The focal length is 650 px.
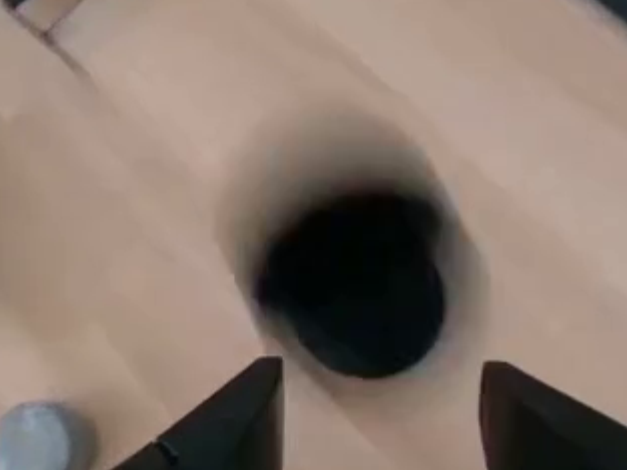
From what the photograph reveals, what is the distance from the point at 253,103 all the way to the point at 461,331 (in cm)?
15.2

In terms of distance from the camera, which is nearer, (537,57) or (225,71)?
(537,57)

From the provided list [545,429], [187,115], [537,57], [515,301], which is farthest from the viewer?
[187,115]

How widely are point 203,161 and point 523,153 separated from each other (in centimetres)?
15.4

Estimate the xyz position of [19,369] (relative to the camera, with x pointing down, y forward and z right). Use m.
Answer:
(0.101, 0.486, -0.221)

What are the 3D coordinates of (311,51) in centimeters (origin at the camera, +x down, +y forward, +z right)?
(-9.2, 33.2, -0.1)

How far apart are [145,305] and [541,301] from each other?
299 millimetres

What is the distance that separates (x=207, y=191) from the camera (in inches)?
12.82

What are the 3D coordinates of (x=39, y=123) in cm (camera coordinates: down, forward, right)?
(-9.0, 53.5, -22.1)

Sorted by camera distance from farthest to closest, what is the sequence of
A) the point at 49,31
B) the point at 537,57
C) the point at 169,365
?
the point at 169,365, the point at 49,31, the point at 537,57

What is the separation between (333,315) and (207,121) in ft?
0.391

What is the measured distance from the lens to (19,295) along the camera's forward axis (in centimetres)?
50.1

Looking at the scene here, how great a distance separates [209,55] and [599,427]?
0.994 ft

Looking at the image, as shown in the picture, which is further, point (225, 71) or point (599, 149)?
point (225, 71)

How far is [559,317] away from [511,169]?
7.0cm

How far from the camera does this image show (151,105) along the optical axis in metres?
0.344

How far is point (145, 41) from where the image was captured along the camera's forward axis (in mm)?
354

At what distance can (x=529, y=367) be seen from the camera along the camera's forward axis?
0.899 feet

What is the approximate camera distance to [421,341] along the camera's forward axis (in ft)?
0.940

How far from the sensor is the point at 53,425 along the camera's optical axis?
0.432 meters

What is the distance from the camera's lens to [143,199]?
19.64 inches

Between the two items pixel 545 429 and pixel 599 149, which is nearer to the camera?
pixel 545 429

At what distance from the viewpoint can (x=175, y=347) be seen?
1.527 ft
